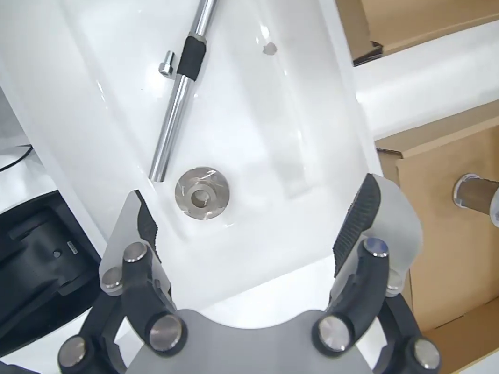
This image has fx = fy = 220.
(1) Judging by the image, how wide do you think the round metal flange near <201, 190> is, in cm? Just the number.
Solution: 5.5
